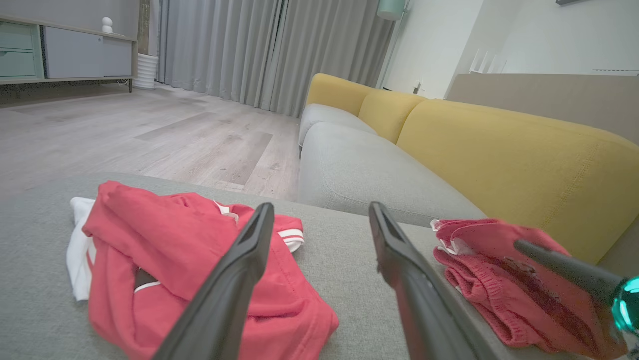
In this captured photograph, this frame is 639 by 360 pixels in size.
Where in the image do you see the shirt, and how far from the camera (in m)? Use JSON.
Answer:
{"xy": [164, 235], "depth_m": 0.179}

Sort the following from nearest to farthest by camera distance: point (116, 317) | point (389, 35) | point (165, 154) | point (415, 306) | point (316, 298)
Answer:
point (415, 306), point (116, 317), point (316, 298), point (165, 154), point (389, 35)

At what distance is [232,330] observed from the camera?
0.062m

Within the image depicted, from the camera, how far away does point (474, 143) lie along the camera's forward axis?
0.955m

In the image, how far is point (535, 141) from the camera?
714 mm

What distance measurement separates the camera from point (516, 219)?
70.2 centimetres

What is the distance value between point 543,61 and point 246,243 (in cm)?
193.8

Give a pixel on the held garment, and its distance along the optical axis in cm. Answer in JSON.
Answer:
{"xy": [489, 244], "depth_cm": 26.4}

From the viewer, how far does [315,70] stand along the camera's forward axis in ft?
10.733

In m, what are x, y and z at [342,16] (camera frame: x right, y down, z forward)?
(0.297, -2.224, 3.050)

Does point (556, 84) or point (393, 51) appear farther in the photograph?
point (393, 51)

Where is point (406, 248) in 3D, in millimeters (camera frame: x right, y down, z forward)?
(28, 18, 78)

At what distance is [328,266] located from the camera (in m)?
0.280

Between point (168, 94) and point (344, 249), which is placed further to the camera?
point (168, 94)

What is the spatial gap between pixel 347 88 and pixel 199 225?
105.64 inches

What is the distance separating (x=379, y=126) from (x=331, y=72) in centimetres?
177.2

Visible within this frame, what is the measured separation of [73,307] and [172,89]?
3.498 m

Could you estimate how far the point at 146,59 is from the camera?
2429 millimetres

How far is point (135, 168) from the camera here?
1.087m
